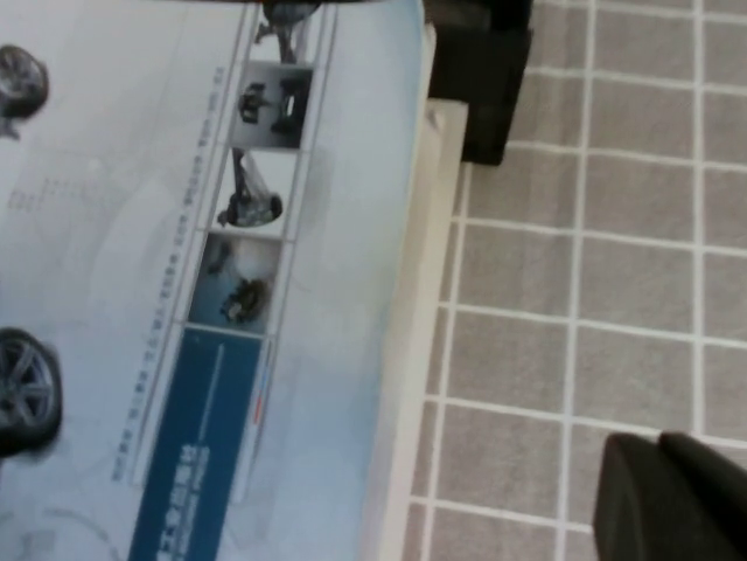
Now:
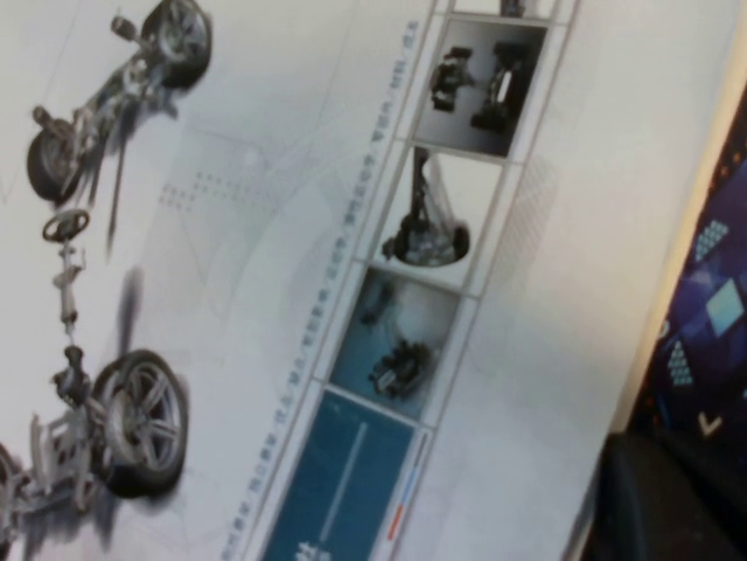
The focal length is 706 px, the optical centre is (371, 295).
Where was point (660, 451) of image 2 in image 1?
on the gripper
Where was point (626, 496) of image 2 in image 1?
on the gripper
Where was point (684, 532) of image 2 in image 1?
on the gripper
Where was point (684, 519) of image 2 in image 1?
on the gripper
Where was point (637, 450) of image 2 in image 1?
on the gripper
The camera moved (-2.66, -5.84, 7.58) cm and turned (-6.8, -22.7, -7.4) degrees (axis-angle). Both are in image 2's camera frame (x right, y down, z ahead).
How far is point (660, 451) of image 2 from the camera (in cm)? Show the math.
Same point in image 1: it moves with the camera, so can't triangulate
Depth ≈ 10.6 cm
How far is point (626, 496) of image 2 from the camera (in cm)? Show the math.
Same point in image 1: it moves with the camera, so can't triangulate
Depth ≈ 10.0 cm
